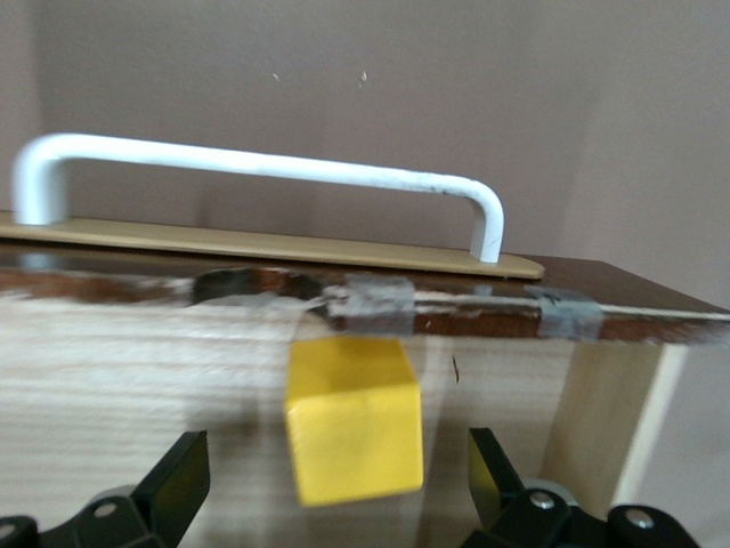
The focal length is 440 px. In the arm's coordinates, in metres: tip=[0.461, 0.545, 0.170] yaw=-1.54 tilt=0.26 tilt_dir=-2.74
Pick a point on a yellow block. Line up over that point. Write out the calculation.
Yellow block: pixel (354, 419)
Where the gripper would land: (338, 436)
Error right in the image ~ 0.005 m
Error up in the image ~ 0.011 m
Image right, in the arm's axes = (cos(yaw), sin(yaw)) = (cos(-1.54), sin(-1.54)) = (0.031, -1.000)
Image up, in the arm's axes = (-sin(yaw), cos(yaw)) = (1.000, 0.031)
Move = error right * image right + error up * image up = 0.005 * (0.031, -1.000) + 0.011 * (1.000, 0.031) = (0.011, -0.005) m
Target = tip + move = (0.461, 0.545) + (0.011, -0.005) = (0.472, 0.540) m
Length of the move = sqrt(0.011**2 + (-0.005)**2) = 0.012 m
Lined up before the move (within 0.02 m)? 0.012 < 0.02, so yes
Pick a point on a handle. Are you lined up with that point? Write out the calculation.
Handle: pixel (264, 171)
Where the gripper would land: (338, 436)
Error right in the image ~ -0.021 m
Error up in the image ~ 0.094 m
Image right, in the arm's axes = (cos(yaw), sin(yaw)) = (cos(-1.54), sin(-1.54)) = (0.031, -1.000)
Image up, in the arm's axes = (-sin(yaw), cos(yaw)) = (1.000, 0.031)
Move = error right * image right + error up * image up = -0.021 * (0.031, -1.000) + 0.094 * (1.000, 0.031) = (0.093, 0.024) m
Target = tip + move = (0.461, 0.545) + (0.093, 0.024) = (0.554, 0.569) m
Length of the move = sqrt(0.093**2 + 0.024**2) = 0.096 m
Lined up (within 0.02 m)? 0.096 >= 0.02, so no
